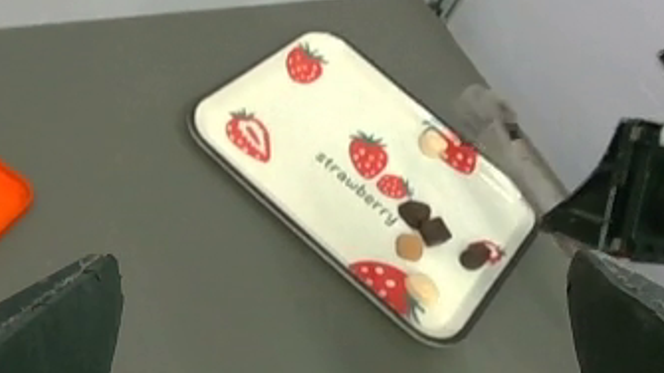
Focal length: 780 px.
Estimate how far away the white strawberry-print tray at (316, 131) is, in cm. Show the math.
True span ≈ 35.0 cm
Opposite edges: (247, 72), (494, 286)
Span in pixels = sqrt((494 - 247)^2 + (286 - 72)^2) = 327 px
Depth = focal length * true span / span in pixels = 780 * 35.0 / 327 = 83.5 cm
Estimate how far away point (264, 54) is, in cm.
88.8
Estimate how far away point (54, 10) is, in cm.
78.7
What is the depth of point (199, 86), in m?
0.819
